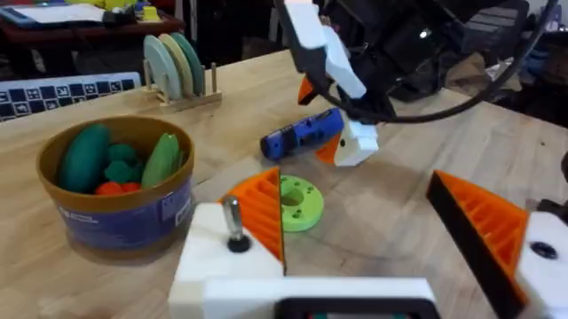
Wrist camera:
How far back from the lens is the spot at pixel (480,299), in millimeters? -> 341 millimeters.
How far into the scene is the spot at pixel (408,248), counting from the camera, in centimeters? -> 39 centimeters.
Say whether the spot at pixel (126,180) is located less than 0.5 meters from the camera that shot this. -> Yes.
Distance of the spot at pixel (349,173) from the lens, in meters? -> 0.50 meters.
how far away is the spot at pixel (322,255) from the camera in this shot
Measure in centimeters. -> 36 centimeters.
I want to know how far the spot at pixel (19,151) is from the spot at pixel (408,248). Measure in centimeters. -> 54 centimeters.
